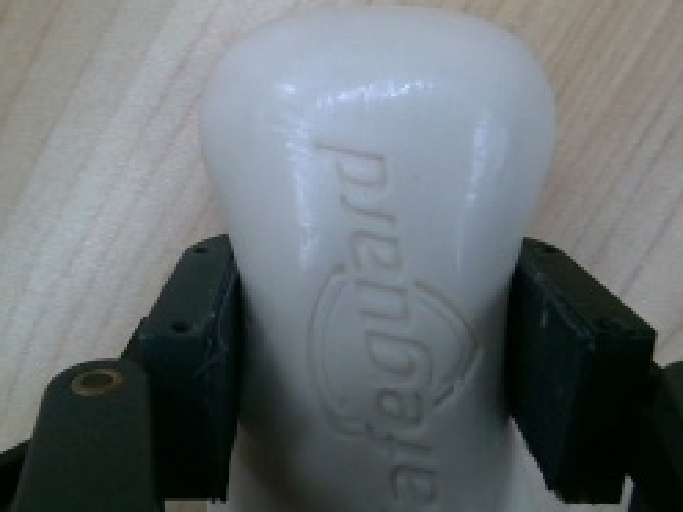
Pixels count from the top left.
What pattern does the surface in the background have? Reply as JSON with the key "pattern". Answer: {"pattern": "wood grain"}
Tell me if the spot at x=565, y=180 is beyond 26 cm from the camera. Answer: No
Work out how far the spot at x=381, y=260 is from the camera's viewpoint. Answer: 6.9 cm
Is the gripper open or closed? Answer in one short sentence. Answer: The gripper is partly open, with its jaws closed against the sides of a white object.
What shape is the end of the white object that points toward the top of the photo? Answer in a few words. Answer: Wide with rounded corners
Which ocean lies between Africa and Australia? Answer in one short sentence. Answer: The Indian Ocean lies between Africa and Australia.
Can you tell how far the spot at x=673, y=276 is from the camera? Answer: 10.8 cm
